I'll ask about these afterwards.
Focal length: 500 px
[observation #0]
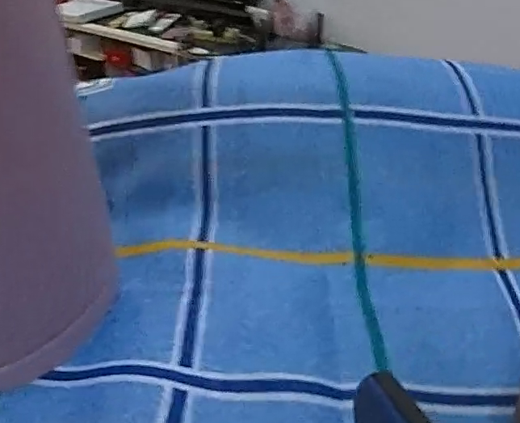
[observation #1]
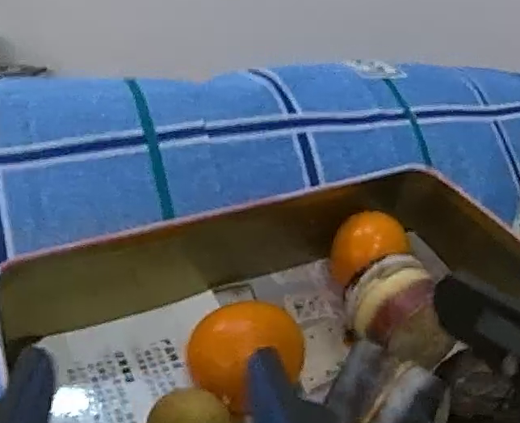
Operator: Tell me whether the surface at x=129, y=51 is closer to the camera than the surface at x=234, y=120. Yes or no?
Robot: no
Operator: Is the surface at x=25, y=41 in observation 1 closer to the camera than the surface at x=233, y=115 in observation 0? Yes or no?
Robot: no
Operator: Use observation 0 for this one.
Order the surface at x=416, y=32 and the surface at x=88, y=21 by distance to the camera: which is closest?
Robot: surface at x=416, y=32
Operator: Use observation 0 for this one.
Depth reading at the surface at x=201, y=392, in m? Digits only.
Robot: 0.171
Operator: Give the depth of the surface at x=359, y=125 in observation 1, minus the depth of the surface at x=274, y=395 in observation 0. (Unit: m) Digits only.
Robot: 0.097
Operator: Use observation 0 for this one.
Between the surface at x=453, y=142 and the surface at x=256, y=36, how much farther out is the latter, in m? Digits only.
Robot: 1.238
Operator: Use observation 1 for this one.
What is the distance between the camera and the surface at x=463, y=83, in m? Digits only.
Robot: 0.319
